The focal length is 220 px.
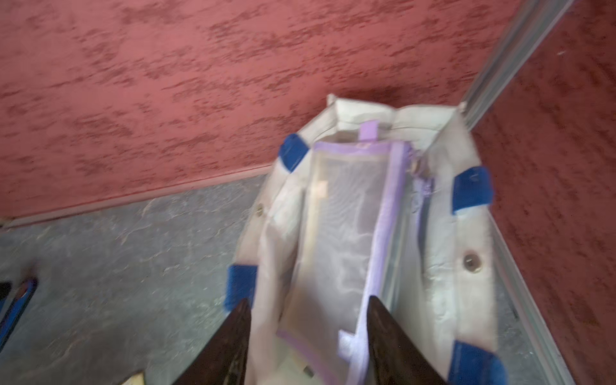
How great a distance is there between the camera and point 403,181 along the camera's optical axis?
0.660ft

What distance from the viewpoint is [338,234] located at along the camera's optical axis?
9.27 inches

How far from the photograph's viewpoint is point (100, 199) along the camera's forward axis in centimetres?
54.4

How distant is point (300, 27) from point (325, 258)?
26.1cm

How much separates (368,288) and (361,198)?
0.259 ft

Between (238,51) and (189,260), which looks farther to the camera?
(189,260)

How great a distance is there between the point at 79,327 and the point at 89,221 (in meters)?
0.22

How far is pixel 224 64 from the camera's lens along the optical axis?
0.29m

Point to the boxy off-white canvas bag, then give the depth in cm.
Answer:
(467, 240), 19.5 cm

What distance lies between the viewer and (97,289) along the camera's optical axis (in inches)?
18.01

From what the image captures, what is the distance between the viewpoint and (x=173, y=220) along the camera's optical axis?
0.50 meters

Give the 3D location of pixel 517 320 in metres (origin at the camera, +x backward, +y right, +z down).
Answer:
(-0.346, 0.344, 0.197)

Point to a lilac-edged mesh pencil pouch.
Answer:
(350, 206)

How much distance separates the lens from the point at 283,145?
0.24m

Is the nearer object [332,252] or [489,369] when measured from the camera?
[489,369]

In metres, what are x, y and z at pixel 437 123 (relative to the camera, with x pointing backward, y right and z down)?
(-0.247, 0.153, -0.071)

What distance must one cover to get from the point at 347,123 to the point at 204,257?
381mm

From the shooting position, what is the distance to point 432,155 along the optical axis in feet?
0.88

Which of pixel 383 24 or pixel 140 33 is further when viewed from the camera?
pixel 383 24
